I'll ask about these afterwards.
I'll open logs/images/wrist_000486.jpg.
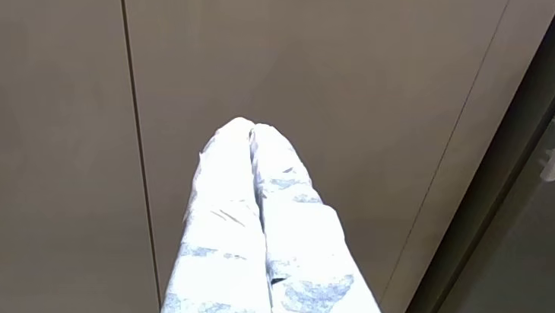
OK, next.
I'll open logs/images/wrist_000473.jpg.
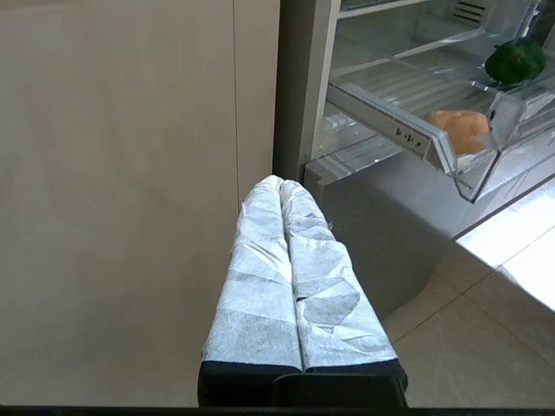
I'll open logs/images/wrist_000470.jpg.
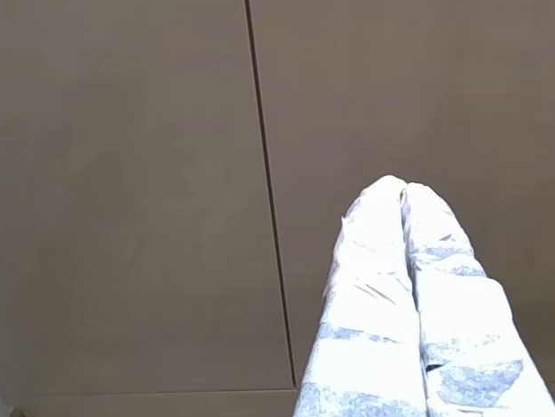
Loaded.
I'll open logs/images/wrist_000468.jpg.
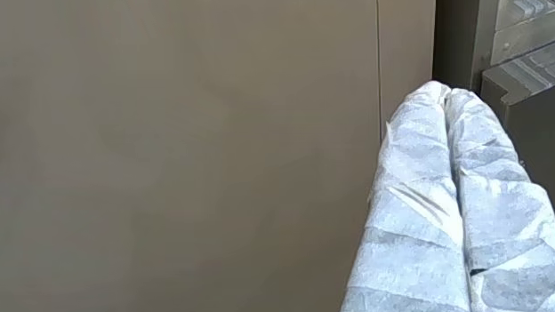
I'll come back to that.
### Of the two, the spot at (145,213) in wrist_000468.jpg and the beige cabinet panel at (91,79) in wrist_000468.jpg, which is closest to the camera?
The beige cabinet panel at (91,79) in wrist_000468.jpg

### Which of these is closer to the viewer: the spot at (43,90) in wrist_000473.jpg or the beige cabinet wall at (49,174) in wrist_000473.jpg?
The spot at (43,90) in wrist_000473.jpg

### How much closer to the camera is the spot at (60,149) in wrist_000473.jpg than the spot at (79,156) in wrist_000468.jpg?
10.6 cm

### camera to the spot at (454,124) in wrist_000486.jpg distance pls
78.4 cm

